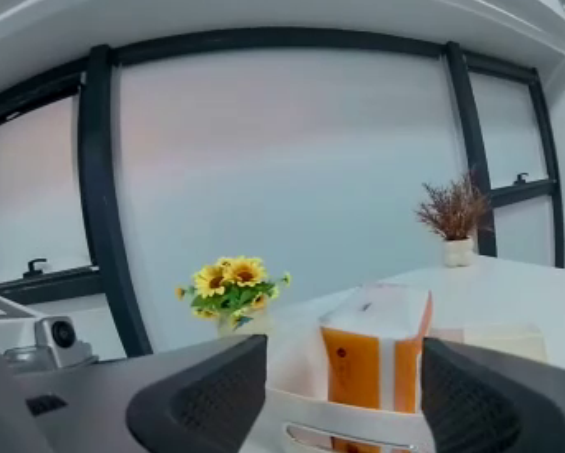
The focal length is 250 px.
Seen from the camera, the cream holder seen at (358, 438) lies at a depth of 0.150 m.
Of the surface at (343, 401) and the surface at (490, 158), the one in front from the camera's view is the surface at (343, 401).
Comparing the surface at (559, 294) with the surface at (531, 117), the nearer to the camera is the surface at (559, 294).
